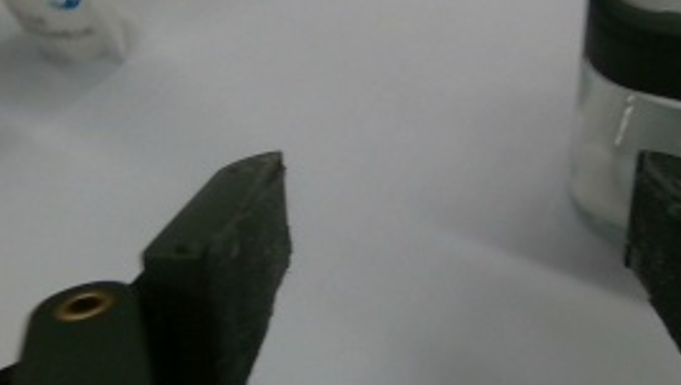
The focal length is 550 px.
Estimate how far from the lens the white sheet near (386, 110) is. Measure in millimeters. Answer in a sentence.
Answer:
The depth of the white sheet near (386, 110) is 233 millimeters.
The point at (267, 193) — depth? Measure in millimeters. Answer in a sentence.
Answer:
The image puts the point at (267, 193) at a depth of 86 millimeters.
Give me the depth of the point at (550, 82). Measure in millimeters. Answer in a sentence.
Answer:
Seen from the camera, the point at (550, 82) lies at a depth of 220 millimeters.
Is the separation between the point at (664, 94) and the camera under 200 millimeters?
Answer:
yes
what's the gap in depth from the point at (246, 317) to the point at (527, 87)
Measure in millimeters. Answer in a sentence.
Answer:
The range offset of the point at (527, 87) beyond the point at (246, 317) is 142 millimeters.
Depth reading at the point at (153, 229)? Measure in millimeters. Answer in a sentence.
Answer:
From where the picture was taken, the point at (153, 229) is about 225 millimeters away.
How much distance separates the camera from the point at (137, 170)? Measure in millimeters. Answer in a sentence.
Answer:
In this image, the depth of the point at (137, 170) is roughly 247 millimeters.
